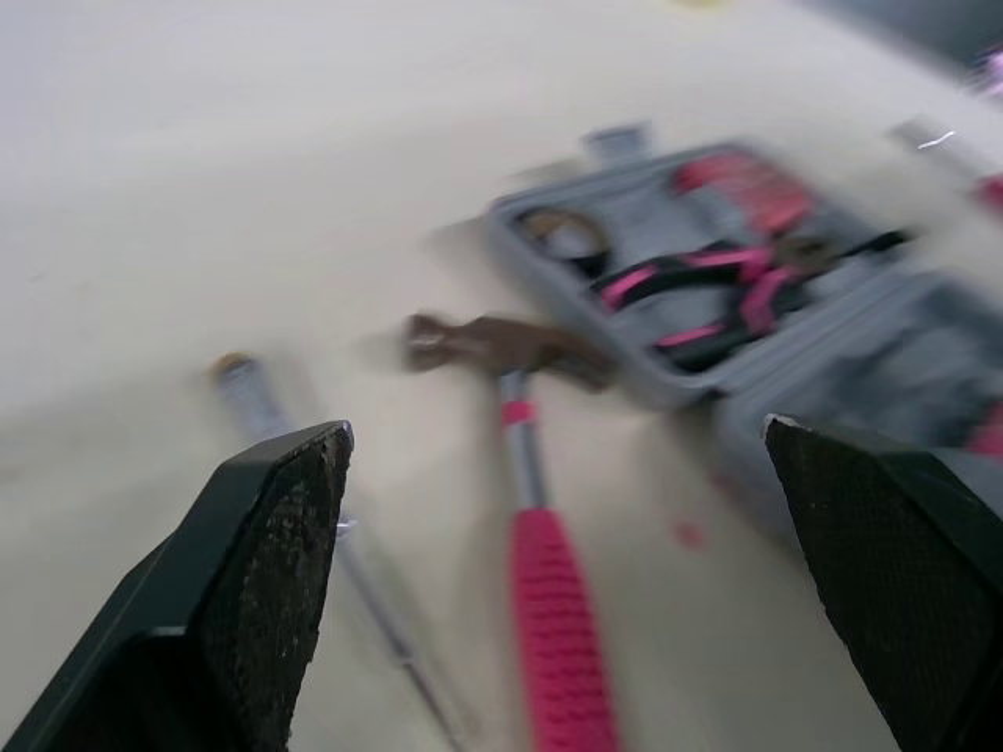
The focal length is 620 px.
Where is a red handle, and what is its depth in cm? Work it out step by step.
Pixel: (558, 641)
Opposite edges: (519, 639), (593, 626)
Size in pixels = √((593 - 519)² + (639 - 626)²) = 75 px
Real size ≈ 1.7 cm
Depth = focal length · real size / size in pixels = 620 · 1.7 / 75 = 14.1 cm
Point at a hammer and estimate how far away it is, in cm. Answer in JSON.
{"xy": [569, 701], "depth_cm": 13.4}
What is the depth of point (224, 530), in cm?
6.4
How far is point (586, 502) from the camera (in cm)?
17.8
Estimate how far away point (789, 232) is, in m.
0.283
